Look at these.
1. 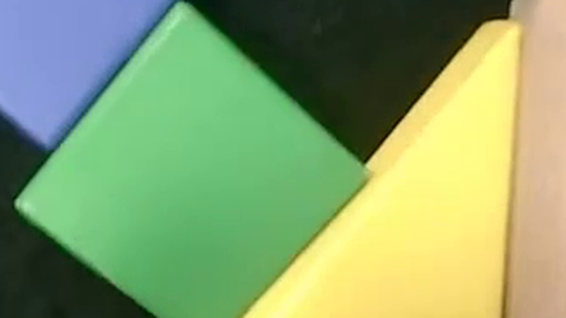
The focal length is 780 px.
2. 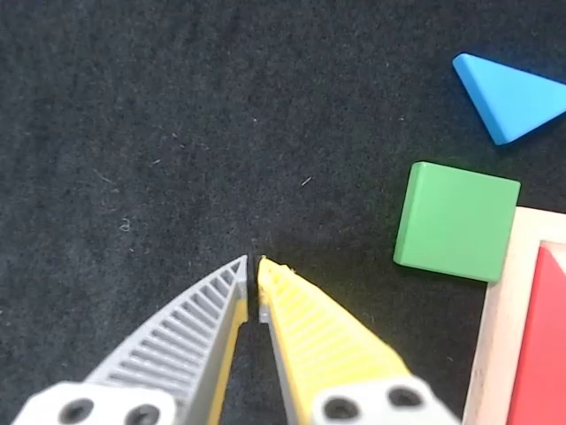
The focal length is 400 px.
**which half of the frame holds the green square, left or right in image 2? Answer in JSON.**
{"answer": "right"}

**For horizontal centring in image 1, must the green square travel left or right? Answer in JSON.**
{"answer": "right"}

